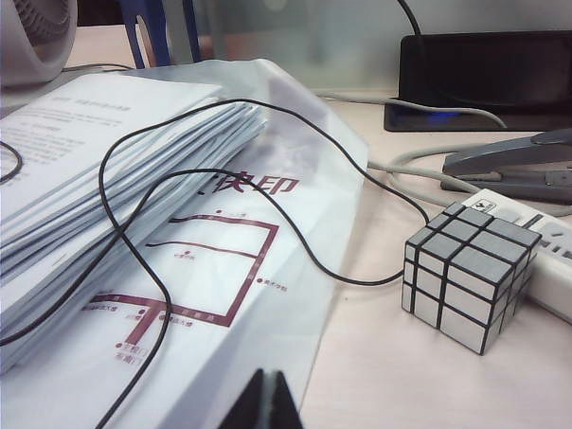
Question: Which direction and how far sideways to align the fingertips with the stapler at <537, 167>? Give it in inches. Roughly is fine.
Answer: right: 8 in

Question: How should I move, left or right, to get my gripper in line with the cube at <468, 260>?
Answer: right

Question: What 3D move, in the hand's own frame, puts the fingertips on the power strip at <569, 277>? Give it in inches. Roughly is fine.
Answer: right: 6 in, down: 3 in, forward: 5 in

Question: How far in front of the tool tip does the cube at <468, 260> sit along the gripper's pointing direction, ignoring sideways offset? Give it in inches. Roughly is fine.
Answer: 5 in

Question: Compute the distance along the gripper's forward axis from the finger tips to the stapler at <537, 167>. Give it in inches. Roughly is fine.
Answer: 11 in

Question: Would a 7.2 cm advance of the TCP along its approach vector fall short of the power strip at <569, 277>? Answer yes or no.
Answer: yes

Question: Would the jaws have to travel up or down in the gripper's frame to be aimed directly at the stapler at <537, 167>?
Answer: down

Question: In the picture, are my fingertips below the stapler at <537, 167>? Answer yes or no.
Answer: yes

